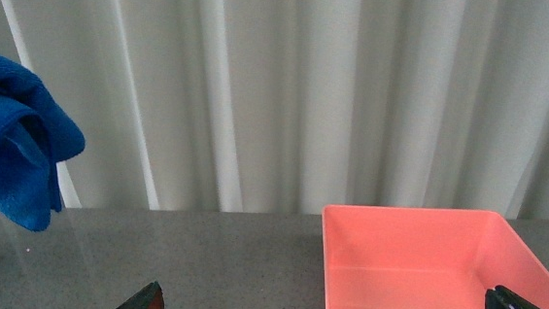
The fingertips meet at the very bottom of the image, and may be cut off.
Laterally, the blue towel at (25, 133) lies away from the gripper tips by 18.9 cm left.
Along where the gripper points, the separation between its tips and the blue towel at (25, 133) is 18.0 cm.
